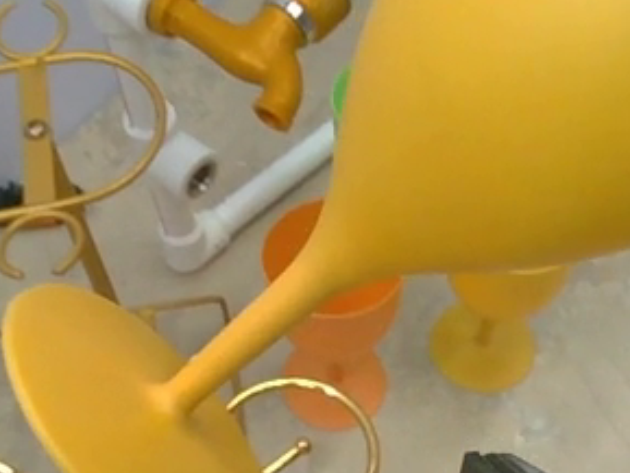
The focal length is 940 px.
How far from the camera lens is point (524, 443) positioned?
25.48 inches

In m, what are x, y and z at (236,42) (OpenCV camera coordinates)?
(-0.038, -0.091, 0.446)

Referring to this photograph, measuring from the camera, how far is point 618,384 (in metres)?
0.672

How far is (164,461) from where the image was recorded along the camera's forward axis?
18.0 centimetres

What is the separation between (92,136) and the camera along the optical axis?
31.62 inches

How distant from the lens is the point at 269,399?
0.668 m

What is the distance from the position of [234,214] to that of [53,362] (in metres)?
0.549

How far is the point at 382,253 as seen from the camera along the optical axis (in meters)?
0.171

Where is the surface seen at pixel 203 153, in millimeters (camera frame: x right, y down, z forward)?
(-71, -51, 587)

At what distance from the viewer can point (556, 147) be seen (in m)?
0.141

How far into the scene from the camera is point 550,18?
0.134 metres

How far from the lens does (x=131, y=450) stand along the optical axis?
174mm

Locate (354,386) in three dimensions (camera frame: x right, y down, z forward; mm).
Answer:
(26, 107, 666)
